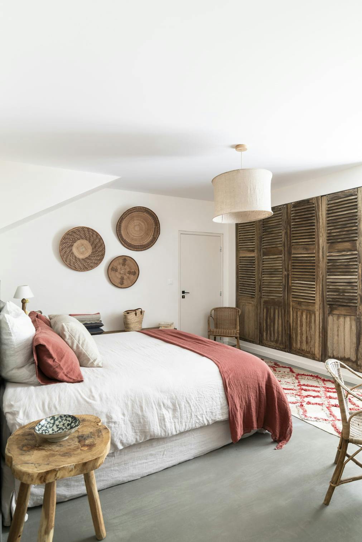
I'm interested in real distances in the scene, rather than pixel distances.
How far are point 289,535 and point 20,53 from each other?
293 centimetres

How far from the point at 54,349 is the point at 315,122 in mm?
2625

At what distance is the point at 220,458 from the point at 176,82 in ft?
8.48

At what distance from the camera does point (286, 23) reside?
64.1 inches

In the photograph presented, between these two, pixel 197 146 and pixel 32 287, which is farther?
pixel 32 287

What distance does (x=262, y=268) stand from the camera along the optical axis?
5180 mm

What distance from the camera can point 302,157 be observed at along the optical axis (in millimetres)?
3588

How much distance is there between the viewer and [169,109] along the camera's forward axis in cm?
249

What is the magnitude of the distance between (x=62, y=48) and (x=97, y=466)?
2070mm

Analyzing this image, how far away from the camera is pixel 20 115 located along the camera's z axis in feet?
8.35

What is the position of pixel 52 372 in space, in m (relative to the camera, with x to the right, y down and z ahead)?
(-0.78, 0.62, 2.04)

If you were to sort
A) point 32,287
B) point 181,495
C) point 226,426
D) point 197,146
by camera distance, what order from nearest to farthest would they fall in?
1. point 181,495
2. point 226,426
3. point 197,146
4. point 32,287

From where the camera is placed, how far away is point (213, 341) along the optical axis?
10.6 feet

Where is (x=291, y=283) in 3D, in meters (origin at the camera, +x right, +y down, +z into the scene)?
(1.55, 0.18, 4.71)

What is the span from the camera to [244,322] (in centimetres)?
555

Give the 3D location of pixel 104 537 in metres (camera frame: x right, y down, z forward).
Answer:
(-0.38, 1.33, 1.67)

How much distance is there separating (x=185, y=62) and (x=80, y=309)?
3.41 meters

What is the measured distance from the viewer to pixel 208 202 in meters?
5.70

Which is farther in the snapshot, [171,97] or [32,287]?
[32,287]

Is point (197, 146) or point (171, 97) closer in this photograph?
point (171, 97)

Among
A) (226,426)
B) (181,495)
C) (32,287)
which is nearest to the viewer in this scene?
(181,495)

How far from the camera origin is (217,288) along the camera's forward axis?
5.79 metres

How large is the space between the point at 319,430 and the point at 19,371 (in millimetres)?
2387
